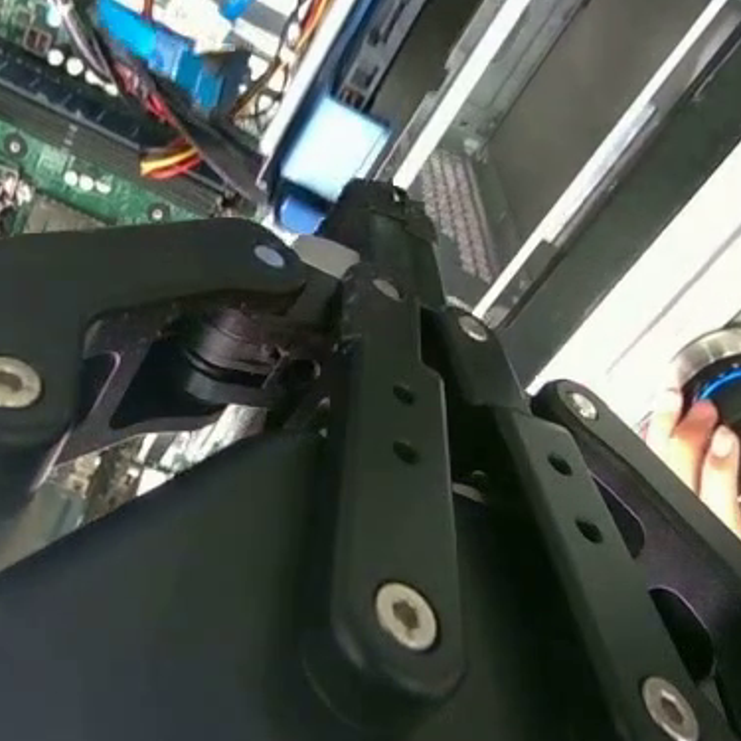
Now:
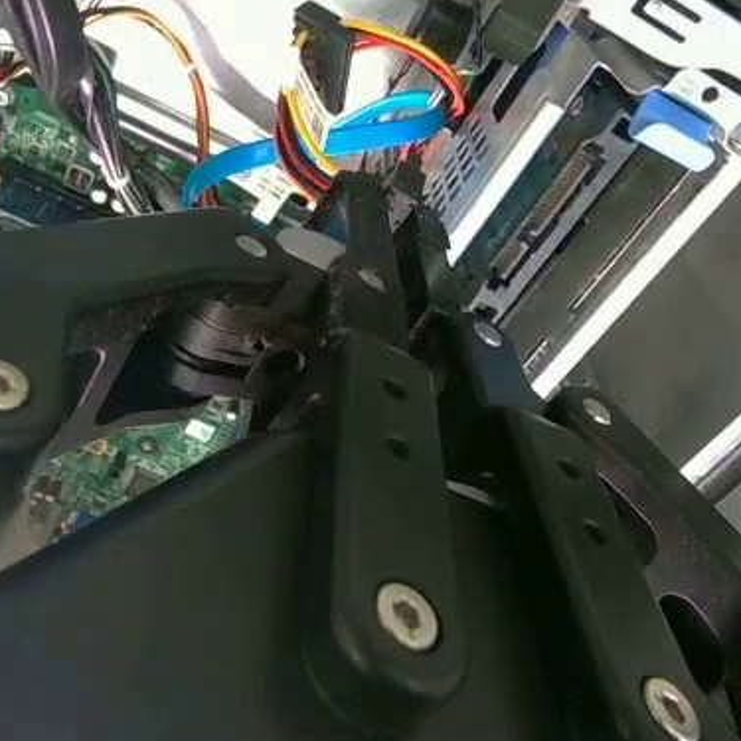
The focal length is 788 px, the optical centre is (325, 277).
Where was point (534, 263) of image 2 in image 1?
[408, 16]
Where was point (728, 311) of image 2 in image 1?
[610, 111]
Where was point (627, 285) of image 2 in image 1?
[490, 36]
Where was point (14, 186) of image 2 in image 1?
out of view
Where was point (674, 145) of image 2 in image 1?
out of view
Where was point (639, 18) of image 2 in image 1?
out of view
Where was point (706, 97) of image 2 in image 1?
out of view
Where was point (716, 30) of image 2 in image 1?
out of view
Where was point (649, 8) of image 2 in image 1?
out of view
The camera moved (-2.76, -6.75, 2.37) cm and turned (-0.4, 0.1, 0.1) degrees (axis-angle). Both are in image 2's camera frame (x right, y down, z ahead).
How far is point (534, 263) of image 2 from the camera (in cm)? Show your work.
In image 1: (408, 16)
Lens distortion: small
With the camera's turn undone = (408, 16) rotated by (0.4, -0.1, -0.1) degrees = (406, 10)
Shift in y = 10 - 263 = -253 px
Pixels from centre = 10 - 277 = -267 px
Depth = (focal length * move down - pixels from centre * move ahead) / shift = (788 * (-6.75) - (-267) * 2.37) / (-253) = (-5319 - (-632.79)) / (-253) = -4686.21 / (-253) = 18.5 cm
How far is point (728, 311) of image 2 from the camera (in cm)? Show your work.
In image 1: (610, 111)
Lens distortion: small
With the camera's turn undone = (610, 111) rotated by (0.4, -0.1, -0.1) degrees = (609, 105)
Shift in y = 105 - 311 = -206 px
Pixels from centre = 105 - 277 = -172 px
Depth = (focal length * move down - pixels from centre * move ahead) / shift = (788 * (-6.75) - (-172) * 2.37) / (-206) = (-5319 - (-407.64)) / (-206) = -4911.36 / (-206) = 23.8 cm
